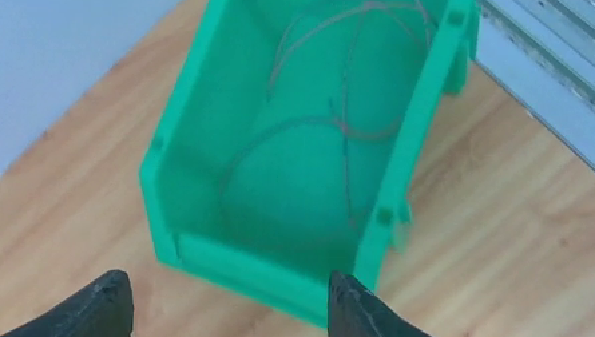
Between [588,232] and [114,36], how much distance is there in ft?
0.981

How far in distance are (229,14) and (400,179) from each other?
0.120 meters

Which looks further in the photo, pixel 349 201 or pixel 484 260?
pixel 349 201

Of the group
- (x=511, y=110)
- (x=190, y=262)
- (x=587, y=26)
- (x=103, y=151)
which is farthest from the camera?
(x=103, y=151)

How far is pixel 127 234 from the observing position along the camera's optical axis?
35.4cm

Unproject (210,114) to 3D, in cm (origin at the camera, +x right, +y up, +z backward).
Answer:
(-4.6, 2.8, -30.1)

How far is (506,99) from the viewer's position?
323mm

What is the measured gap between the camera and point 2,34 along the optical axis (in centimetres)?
31.5

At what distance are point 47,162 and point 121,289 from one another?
28.1 centimetres

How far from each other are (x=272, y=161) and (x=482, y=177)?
4.59 inches

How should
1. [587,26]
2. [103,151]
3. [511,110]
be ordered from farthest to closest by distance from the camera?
[103,151] → [587,26] → [511,110]

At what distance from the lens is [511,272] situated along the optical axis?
0.976 ft

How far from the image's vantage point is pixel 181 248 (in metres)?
0.295

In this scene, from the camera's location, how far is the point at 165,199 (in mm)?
281

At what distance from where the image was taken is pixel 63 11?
0.332 m

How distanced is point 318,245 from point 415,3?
0.135 meters

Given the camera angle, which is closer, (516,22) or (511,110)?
(511,110)

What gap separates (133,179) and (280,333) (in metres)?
0.137

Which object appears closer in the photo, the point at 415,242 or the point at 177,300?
the point at 415,242

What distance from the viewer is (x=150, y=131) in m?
0.370

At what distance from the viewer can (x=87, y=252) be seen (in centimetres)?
35.7

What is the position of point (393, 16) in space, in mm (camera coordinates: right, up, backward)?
(50, 79, -315)

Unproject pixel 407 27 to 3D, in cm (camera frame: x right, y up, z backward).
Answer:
(5.7, 7.4, -31.8)
